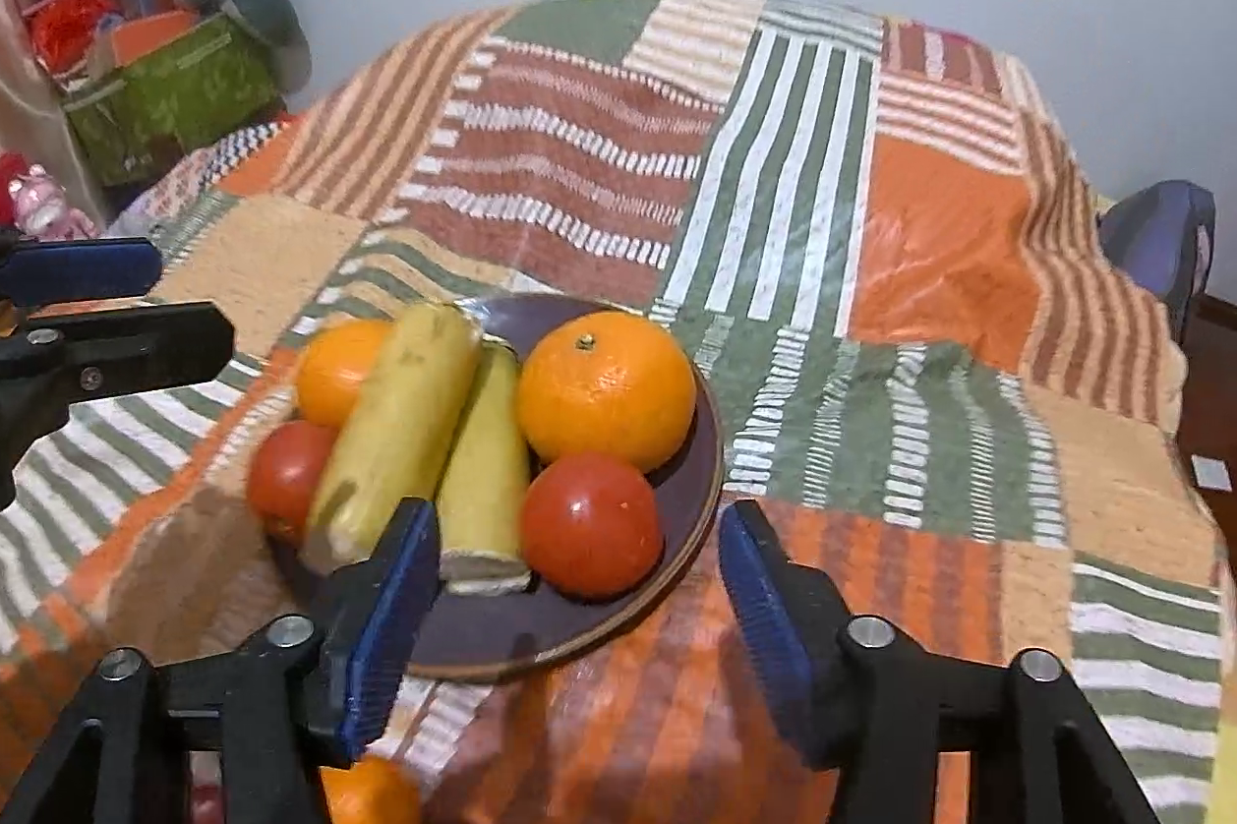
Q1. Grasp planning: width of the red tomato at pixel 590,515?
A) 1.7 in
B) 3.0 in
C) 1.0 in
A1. A

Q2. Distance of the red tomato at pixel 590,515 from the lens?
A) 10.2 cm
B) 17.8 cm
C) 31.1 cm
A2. B

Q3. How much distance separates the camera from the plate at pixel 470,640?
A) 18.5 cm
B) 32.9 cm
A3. A

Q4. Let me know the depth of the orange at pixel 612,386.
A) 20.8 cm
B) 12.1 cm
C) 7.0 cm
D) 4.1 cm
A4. A

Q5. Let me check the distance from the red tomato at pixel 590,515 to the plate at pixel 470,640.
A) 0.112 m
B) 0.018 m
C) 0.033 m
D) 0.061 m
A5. D

